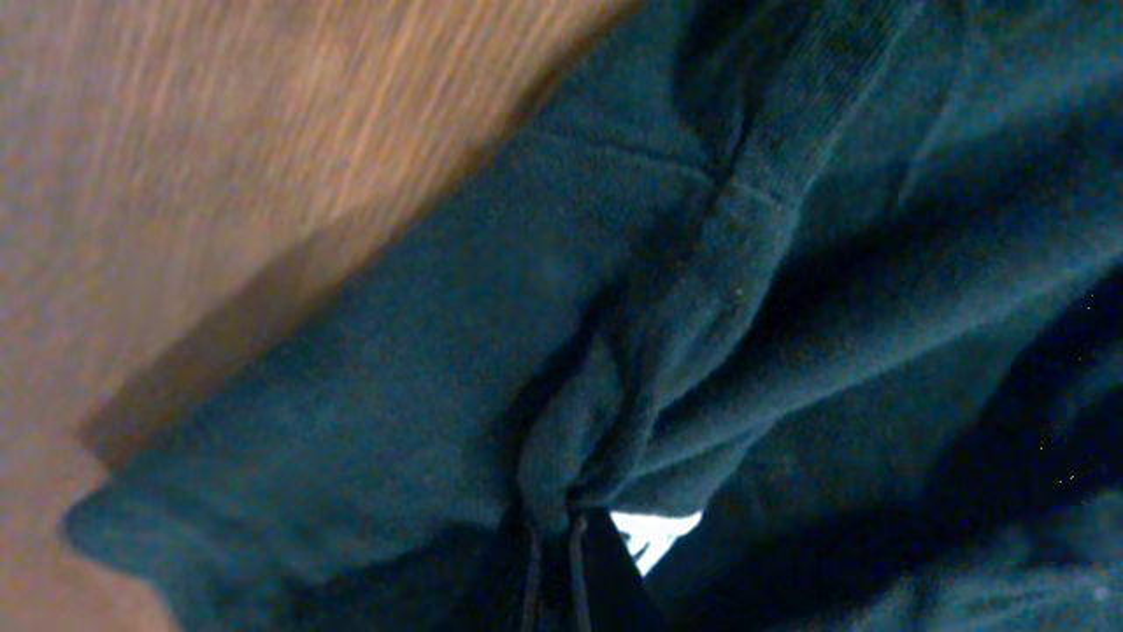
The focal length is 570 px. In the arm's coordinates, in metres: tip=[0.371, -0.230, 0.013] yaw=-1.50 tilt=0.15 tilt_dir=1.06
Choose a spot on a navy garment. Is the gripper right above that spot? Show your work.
Navy garment: at (711, 315)
Spot straight below the gripper: (565, 482)
Offset right in the picture ≈ 0.023 m
Offset up in the picture ≈ 0.032 m
Picture right, in the arm's axes = (cos(yaw), sin(yaw)) = (cos(-1.50), sin(-1.50)) = (0.071, -0.997)
Picture up, in the arm's axes = (-sin(yaw), cos(yaw)) = (0.997, 0.071)
Move = offset right · picture right + offset up · picture up = 0.023 · (0.071, -0.997) + 0.032 · (0.997, 0.071) = (0.034, -0.021) m
New position = tip + move = (0.371, -0.230) + (0.034, -0.021) = (0.405, -0.251) m
Distance to move = √(0.034² + (-0.021)²) = 0.040 m
Lined up (within 0.02 m)? 0.040 ≥ 0.02, so no
